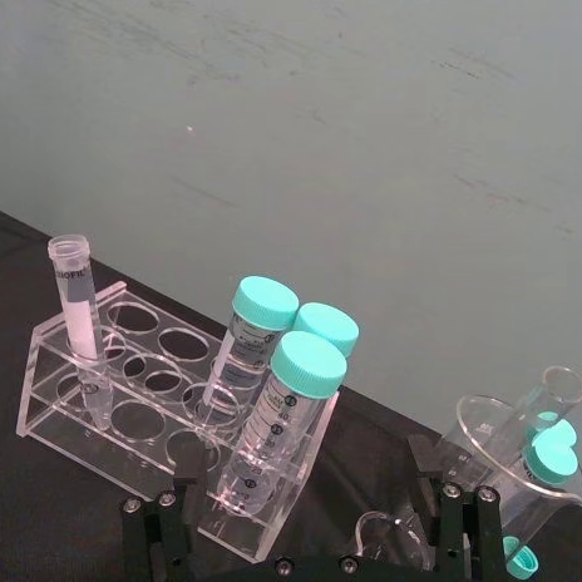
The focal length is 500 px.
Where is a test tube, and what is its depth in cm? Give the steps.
Pixel: (69, 252)
Edges: (67, 336), (99, 328)
Apparent span = √((99 - 67)² + (336 - 328)²) = 33 px
Physical span ≈ 1.6 cm
Depth = focal length · physical span / apparent span = 500 · 1.6 / 33 = 24.2 cm
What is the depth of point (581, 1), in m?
0.569
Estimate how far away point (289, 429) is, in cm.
23.4
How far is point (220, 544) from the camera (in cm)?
26.7
